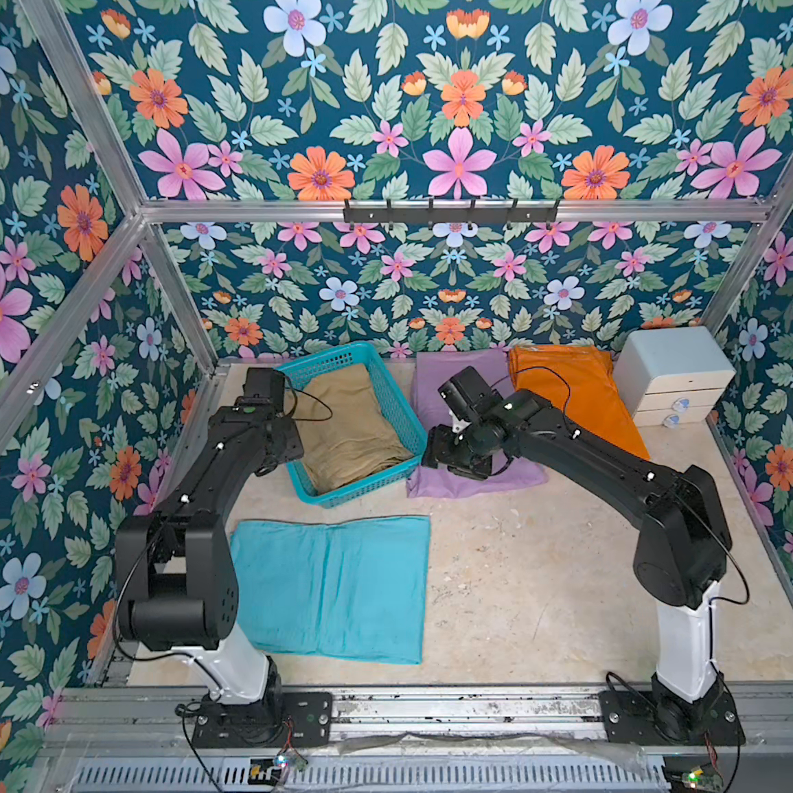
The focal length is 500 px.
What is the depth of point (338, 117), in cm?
83.5
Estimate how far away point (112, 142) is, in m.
0.85
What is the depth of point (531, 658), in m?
0.81
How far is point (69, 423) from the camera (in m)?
0.80
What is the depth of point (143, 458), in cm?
100.9
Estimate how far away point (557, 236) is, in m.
1.02
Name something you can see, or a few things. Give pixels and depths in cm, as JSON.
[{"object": "aluminium front rail", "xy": [117, 738], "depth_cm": 73.9}, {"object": "black hook rail", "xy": [430, 215], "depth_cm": 94.0}, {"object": "teal folded cloth", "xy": [355, 588], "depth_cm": 86.2}]
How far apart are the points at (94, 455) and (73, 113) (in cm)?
55.6
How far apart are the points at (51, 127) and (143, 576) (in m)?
0.71
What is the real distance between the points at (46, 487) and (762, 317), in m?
1.31
